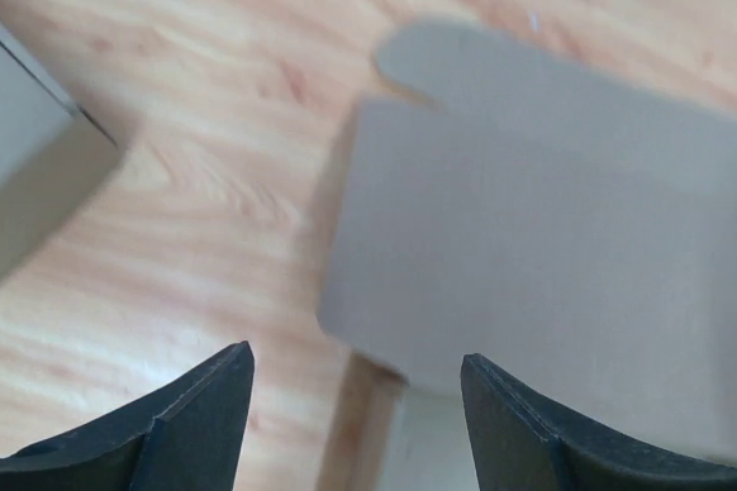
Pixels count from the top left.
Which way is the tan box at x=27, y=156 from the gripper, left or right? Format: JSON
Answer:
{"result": "left"}
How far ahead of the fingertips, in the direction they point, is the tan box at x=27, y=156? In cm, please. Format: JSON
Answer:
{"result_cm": 10.5}
